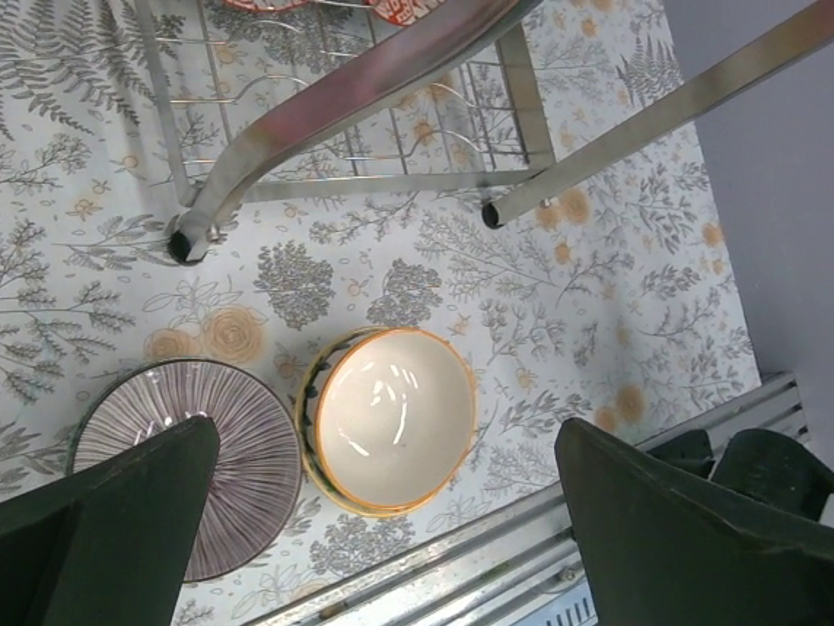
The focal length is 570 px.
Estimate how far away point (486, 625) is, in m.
0.444
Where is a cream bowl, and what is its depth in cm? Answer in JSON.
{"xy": [390, 415], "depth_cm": 38.4}
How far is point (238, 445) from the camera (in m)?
0.339
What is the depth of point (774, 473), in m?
0.428
